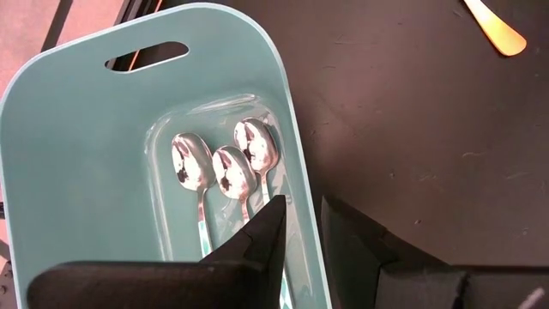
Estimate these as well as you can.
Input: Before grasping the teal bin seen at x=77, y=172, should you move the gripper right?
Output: No.
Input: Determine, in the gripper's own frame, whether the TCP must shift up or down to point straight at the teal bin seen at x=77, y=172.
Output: down
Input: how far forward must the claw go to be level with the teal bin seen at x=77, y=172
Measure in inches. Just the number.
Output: 4.1
